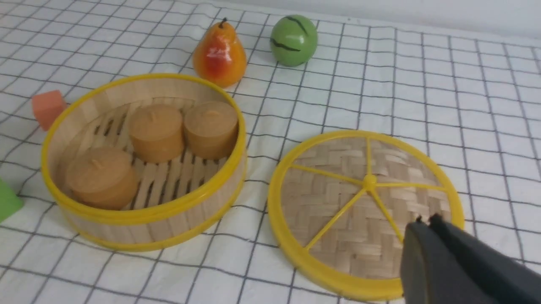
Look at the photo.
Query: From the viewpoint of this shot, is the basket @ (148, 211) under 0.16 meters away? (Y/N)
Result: N
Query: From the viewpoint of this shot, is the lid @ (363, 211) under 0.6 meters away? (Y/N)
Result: Y
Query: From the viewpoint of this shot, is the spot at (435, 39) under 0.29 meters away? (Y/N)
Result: N
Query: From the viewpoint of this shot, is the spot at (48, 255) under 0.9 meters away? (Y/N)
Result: Y
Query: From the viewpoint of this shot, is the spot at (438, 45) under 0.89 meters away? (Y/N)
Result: Y
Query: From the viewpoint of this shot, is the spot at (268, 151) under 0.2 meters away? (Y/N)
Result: N
